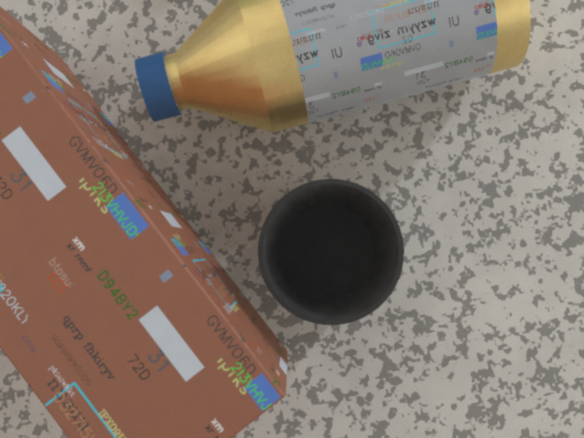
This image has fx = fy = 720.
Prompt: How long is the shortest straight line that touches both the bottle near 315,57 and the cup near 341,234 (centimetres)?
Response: 3.0

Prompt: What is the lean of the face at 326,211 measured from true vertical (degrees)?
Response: 90

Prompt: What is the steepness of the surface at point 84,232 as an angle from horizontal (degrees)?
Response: 0

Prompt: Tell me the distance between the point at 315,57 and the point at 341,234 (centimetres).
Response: 9.6

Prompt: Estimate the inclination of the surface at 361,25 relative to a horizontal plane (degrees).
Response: 10

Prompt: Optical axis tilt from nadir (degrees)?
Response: 2

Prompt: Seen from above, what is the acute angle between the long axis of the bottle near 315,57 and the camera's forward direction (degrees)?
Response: 74

